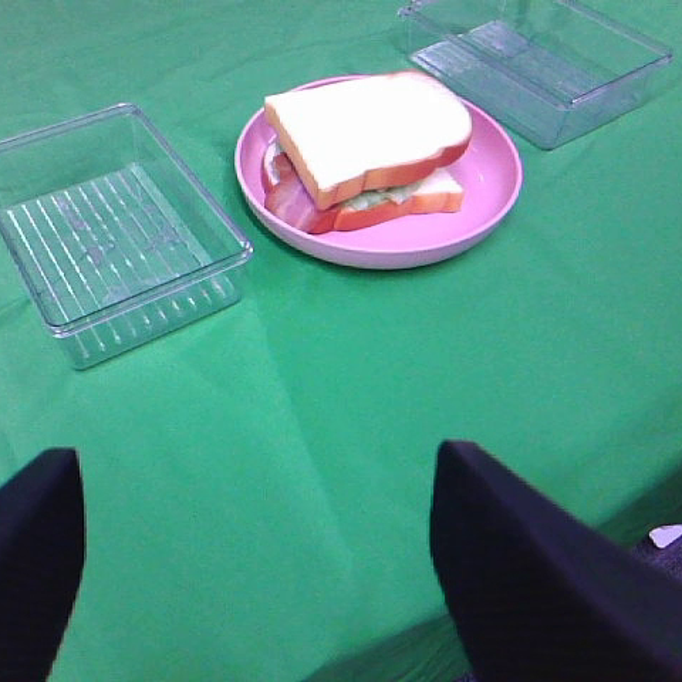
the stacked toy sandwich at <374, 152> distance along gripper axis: 39 cm
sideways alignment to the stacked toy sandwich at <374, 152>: right by 9 cm
